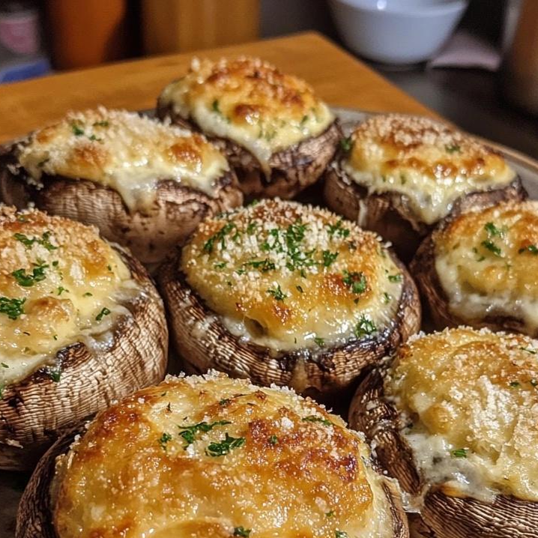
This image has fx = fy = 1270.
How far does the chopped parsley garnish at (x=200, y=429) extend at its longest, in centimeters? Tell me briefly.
I'd put the chopped parsley garnish at (x=200, y=429) at 1.1 cm.
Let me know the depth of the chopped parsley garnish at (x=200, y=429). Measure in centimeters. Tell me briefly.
Around 25.3 cm.
